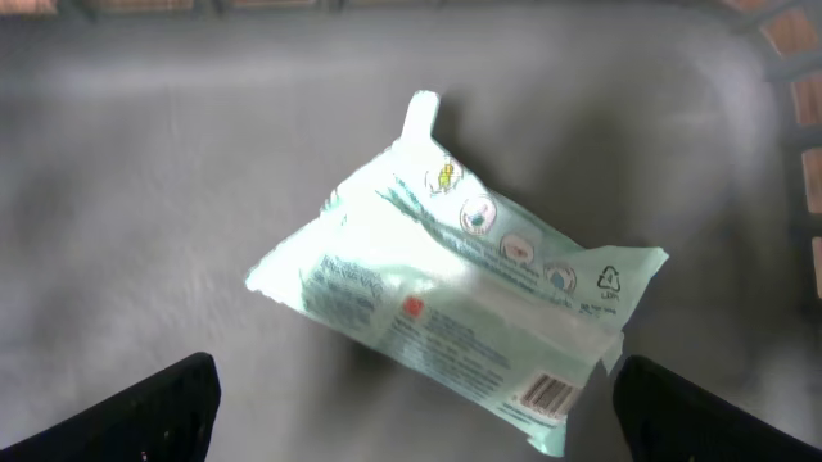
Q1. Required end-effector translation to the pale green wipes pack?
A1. 0.2 inches to the right, 0.3 inches up, 1.4 inches forward.

